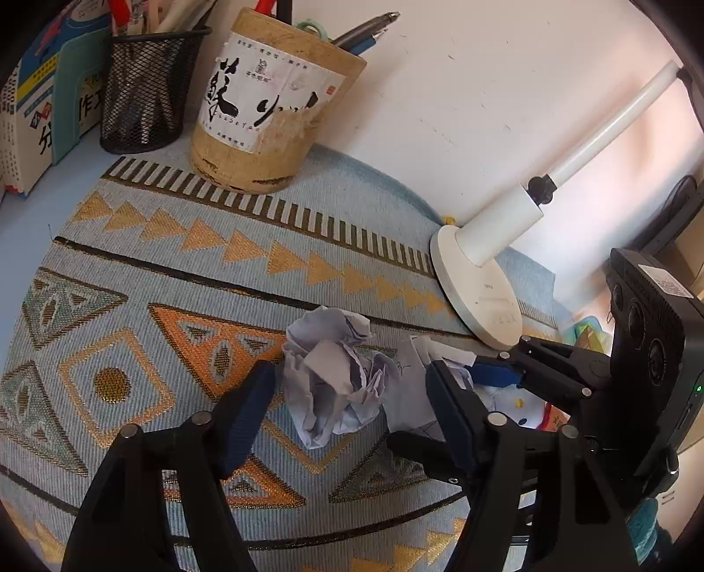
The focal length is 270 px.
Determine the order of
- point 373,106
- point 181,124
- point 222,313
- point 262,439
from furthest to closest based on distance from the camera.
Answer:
point 373,106 > point 181,124 > point 222,313 > point 262,439

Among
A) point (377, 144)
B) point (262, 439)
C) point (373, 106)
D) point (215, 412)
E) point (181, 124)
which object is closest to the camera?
point (215, 412)

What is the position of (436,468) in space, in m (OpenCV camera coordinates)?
(0.039, 0.078, 0.098)

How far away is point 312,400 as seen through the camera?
0.303ft

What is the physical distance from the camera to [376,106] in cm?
20.8

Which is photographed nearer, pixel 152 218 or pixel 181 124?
pixel 152 218

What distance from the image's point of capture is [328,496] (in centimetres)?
10.3

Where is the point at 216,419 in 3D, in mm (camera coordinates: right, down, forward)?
(-41, 39, 70)

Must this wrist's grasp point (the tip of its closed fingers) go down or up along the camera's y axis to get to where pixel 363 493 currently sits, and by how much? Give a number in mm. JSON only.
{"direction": "down", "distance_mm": 68}

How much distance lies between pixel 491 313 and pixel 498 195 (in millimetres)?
165

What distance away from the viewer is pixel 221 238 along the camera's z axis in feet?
0.485

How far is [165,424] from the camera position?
85 mm

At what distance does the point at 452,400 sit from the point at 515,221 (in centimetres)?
22.6

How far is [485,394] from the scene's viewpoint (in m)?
0.145

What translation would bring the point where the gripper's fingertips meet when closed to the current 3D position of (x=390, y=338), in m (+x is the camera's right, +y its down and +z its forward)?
(0.028, -0.005, 0.048)

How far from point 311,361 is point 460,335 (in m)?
0.168

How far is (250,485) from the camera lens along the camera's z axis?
9.0 cm

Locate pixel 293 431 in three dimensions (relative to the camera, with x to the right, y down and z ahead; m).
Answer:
(-0.026, 0.065, 0.114)

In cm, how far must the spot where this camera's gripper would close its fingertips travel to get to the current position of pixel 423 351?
4.3

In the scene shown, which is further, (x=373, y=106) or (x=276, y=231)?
(x=373, y=106)

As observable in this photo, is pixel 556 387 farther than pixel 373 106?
No

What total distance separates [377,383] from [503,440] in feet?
0.173

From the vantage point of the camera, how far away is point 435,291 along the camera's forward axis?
0.236 m

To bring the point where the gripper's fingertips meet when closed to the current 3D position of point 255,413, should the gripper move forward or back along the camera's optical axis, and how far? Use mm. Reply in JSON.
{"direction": "back", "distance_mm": 44}

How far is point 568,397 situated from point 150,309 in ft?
0.744

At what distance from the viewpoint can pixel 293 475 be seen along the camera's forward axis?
10.2 cm

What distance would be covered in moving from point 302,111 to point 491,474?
18.8 cm
